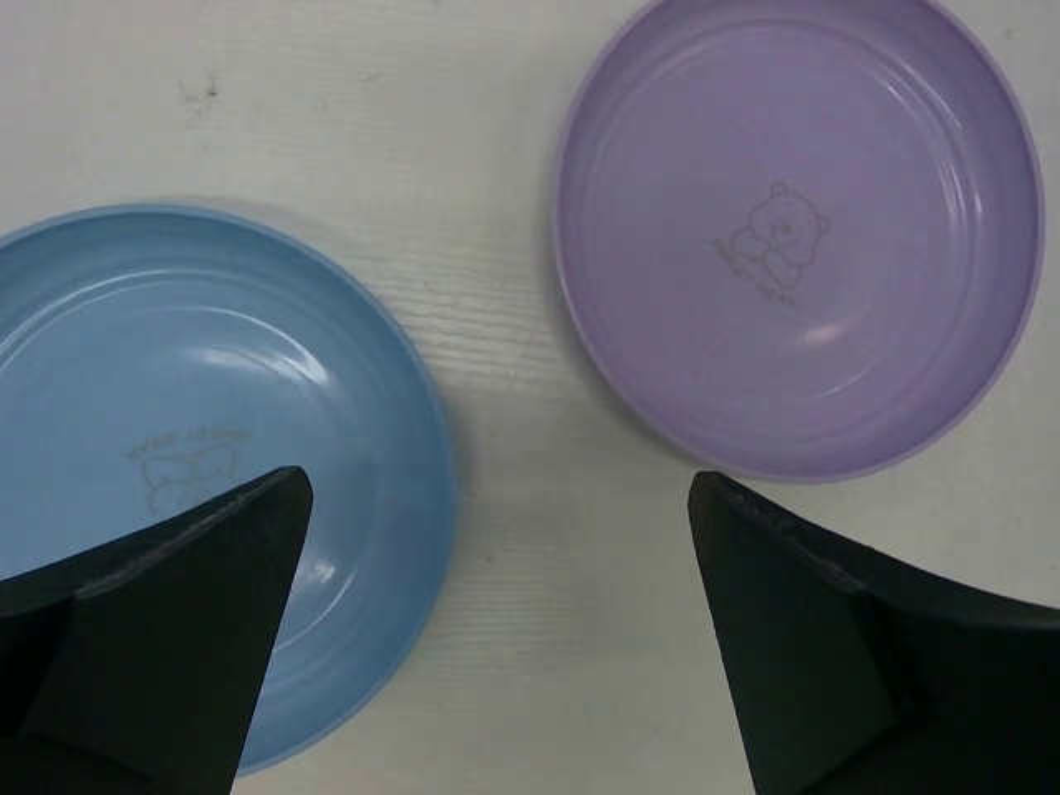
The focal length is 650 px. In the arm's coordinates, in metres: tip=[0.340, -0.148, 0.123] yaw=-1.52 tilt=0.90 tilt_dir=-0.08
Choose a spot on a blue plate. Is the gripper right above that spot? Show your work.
Blue plate: pixel (184, 448)
Going straight down, the gripper lands at: (467, 453)
Offset right in the image ≈ -0.104 m
Offset up in the image ≈ 0.002 m
Image right, in the arm's axes = (cos(yaw), sin(yaw)) = (cos(-1.52), sin(-1.52)) = (0.051, -0.999)
Image up, in the arm's axes = (-sin(yaw), cos(yaw)) = (0.999, 0.051)
Move = offset right × image right + offset up × image up = -0.104 × (0.051, -0.999) + 0.002 × (0.999, 0.051) = (-0.003, 0.104) m
Goal = tip + move = (0.340, -0.148) + (-0.003, 0.104) = (0.337, -0.044) m
Length of the move = √((-0.003)² + 0.104²) = 0.104 m
Lined up (within 0.02 m)? 0.104 ≥ 0.02, so no
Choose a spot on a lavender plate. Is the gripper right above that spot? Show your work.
Lavender plate: pixel (795, 231)
Going straight down, the gripper lands at: (467, 453)
Offset right in the image ≈ 0.134 m
Offset up in the image ≈ 0.090 m
Image right, in the arm's axes = (cos(yaw), sin(yaw)) = (cos(-1.52), sin(-1.52)) = (0.051, -0.999)
Image up, in the arm's axes = (-sin(yaw), cos(yaw)) = (0.999, 0.051)
Move = offset right × image right + offset up × image up = 0.134 × (0.051, -0.999) + 0.090 × (0.999, 0.051) = (0.097, -0.129) m
Goal = tip + move = (0.340, -0.148) + (0.097, -0.129) = (0.437, -0.277) m
Length of the move = √(0.097² + (-0.129)²) = 0.161 m
Lined up (within 0.02 m)? 0.161 ≥ 0.02, so no
